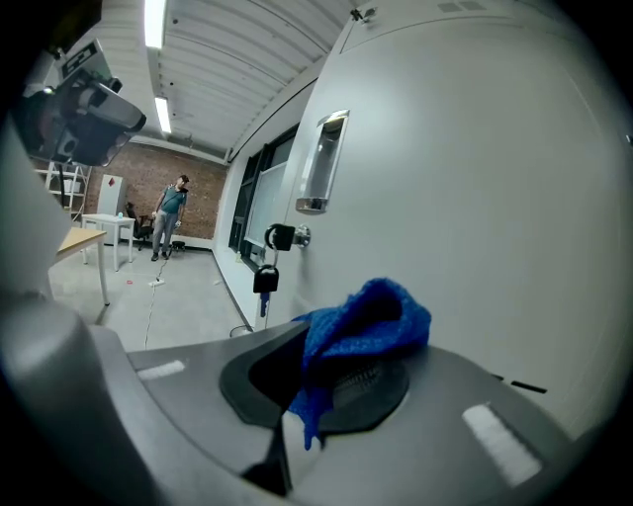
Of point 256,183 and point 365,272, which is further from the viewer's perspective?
point 256,183

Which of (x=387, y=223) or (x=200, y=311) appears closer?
(x=387, y=223)

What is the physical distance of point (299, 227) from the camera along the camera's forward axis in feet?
0.43

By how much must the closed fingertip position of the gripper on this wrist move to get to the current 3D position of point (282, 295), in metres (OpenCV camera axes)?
(-0.029, -0.009, 0.033)

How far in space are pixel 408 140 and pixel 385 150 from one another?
16 mm

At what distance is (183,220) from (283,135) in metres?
3.23

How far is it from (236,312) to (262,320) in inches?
72.16

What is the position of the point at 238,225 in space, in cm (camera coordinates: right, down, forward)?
(-173.8, -52.4, 295.9)

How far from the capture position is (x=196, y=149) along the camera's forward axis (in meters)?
2.62

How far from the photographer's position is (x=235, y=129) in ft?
7.56

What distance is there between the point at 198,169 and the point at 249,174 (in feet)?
5.33

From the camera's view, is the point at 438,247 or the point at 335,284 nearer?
the point at 438,247

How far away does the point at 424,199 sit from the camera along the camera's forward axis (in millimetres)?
66

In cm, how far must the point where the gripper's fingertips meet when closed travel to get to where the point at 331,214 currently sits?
8.1

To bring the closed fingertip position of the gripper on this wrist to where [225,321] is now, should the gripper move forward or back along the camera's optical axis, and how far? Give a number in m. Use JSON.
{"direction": "forward", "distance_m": 1.280}

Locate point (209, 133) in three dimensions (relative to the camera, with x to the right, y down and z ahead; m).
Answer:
(-2.417, -2.547, 2.316)

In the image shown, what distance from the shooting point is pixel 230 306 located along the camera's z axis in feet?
5.49

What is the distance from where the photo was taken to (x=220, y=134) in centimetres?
241.6

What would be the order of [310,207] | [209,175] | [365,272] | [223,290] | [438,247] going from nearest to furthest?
[438,247] → [365,272] → [310,207] → [223,290] → [209,175]

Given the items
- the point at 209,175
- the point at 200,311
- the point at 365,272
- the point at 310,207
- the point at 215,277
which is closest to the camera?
the point at 365,272

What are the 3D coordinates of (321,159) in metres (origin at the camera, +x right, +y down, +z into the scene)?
(0.002, -0.081, 0.121)

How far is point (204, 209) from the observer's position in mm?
3255

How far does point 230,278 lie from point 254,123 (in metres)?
2.71

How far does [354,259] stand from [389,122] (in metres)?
0.10

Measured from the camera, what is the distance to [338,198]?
10.5cm

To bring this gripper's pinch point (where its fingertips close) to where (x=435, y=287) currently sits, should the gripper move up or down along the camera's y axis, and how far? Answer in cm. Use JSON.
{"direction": "up", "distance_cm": 3.5}

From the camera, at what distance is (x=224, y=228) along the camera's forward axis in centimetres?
289.7
